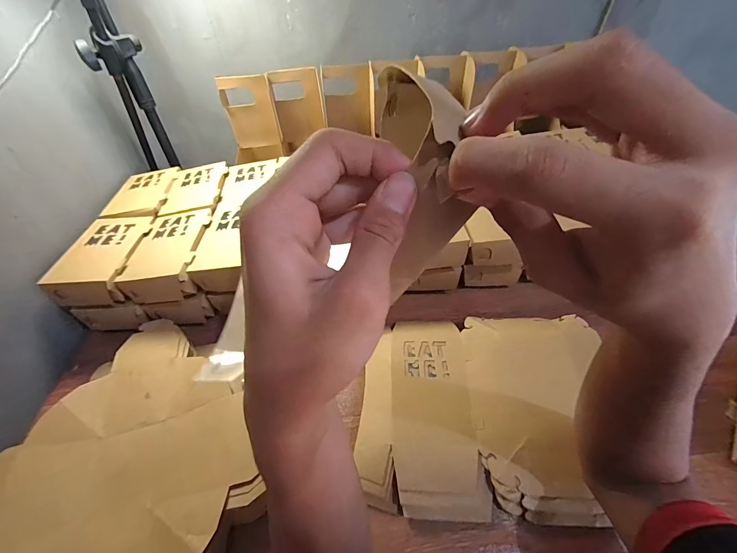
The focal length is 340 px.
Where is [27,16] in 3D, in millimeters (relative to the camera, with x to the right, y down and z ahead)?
(-488, -372, 485)

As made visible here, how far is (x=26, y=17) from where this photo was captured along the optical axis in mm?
483

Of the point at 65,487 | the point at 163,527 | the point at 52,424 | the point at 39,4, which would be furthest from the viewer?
the point at 39,4

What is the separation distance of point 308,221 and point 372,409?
309mm

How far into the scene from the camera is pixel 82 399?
394 mm

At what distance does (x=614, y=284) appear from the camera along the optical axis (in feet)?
0.419

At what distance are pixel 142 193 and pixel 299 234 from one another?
596mm

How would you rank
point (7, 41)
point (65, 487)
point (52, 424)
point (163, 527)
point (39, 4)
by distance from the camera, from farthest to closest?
point (39, 4)
point (7, 41)
point (52, 424)
point (65, 487)
point (163, 527)

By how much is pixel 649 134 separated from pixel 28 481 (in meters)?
0.553

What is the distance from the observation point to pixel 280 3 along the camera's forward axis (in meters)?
0.645

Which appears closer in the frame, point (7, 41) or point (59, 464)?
point (59, 464)

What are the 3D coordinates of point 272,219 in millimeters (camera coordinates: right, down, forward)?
(-34, -20, 118)

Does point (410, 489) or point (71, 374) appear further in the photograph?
point (71, 374)

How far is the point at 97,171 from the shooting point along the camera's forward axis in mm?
586

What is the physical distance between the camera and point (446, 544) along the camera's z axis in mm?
318

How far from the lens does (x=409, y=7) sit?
26.19 inches

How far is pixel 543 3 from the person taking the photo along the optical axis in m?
0.690

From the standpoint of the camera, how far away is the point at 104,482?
34.6 cm

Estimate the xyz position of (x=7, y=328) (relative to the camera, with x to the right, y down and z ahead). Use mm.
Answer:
(-435, 63, 408)

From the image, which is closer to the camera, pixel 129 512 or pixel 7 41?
pixel 129 512

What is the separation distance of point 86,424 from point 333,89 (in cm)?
65.3

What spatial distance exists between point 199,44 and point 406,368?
738 mm

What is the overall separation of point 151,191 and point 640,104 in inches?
26.28
